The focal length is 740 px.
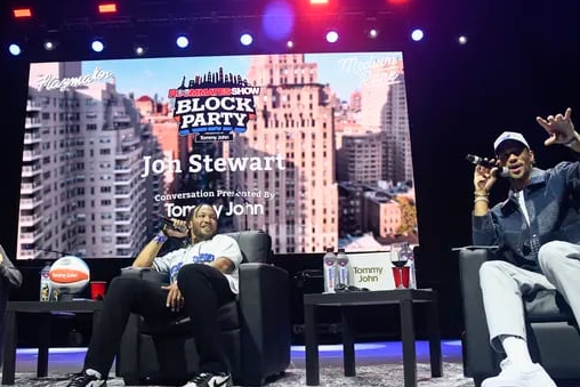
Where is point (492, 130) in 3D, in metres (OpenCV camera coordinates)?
(1.76, -0.55, 6.52)

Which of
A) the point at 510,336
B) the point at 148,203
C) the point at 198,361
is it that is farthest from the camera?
the point at 148,203

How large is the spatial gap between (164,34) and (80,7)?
2.43 ft

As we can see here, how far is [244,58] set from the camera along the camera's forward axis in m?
6.32

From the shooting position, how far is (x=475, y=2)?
6.56 metres

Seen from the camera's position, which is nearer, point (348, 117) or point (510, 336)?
point (510, 336)

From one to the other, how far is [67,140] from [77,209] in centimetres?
59

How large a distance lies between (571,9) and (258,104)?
9.27 feet

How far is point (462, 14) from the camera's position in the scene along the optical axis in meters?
6.53

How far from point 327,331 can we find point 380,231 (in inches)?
38.0

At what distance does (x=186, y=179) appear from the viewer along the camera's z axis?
20.4 feet

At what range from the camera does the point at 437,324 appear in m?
3.62

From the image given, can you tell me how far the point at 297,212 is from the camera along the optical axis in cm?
621

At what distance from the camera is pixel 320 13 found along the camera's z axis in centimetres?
616

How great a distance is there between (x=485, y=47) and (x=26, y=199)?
419 cm

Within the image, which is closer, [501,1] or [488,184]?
[488,184]

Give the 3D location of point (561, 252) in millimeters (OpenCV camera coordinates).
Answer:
(986, 215, 2744)

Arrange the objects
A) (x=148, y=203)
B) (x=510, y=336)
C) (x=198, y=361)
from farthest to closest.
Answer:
(x=148, y=203), (x=198, y=361), (x=510, y=336)

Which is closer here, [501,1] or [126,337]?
[126,337]

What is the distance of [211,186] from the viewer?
245 inches

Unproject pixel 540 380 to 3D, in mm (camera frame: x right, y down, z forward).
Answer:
(831, 621, 2509)

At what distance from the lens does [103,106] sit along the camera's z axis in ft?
20.7

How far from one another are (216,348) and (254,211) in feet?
10.6
